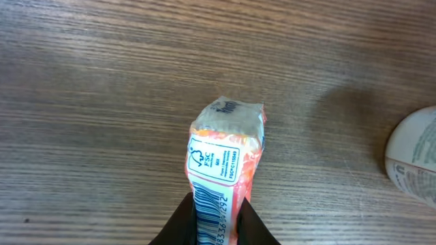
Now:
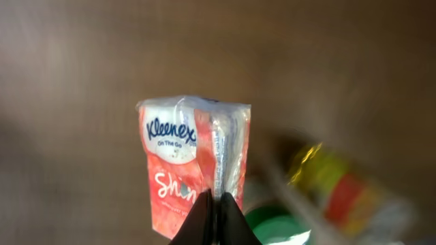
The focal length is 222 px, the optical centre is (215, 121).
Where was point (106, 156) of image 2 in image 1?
[189, 50]
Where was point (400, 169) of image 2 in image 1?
out of view
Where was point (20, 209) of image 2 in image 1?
[33, 155]
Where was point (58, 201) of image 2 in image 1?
[100, 138]
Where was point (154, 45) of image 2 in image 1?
out of view
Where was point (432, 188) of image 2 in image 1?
out of view
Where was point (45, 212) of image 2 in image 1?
[79, 161]
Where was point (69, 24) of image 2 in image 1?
out of view
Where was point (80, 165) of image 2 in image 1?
[140, 66]
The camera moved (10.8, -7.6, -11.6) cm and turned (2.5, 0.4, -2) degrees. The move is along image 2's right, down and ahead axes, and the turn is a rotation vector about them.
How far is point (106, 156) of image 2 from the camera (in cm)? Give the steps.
Same point in image 1: (189, 50)
Lens distortion: small
With the camera's turn undone = (189, 50) rotated by (-2.5, -0.4, 2) degrees = (190, 60)
Shift in y = 60 - 156 = -96 px
Pixels from centre = 60 - 121 = -61 px
Depth = (focal length * move down - pixels from centre * move ahead) / shift = (222 * (-7.6) - (-61) * (-11.6)) / (-96) = (-1687.2 - 707.6) / (-96) = -2394.8 / (-96) = 24.9 cm
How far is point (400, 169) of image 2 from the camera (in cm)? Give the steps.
Same point in image 1: out of view, so can't triangulate
Depth ~ 29.5 cm
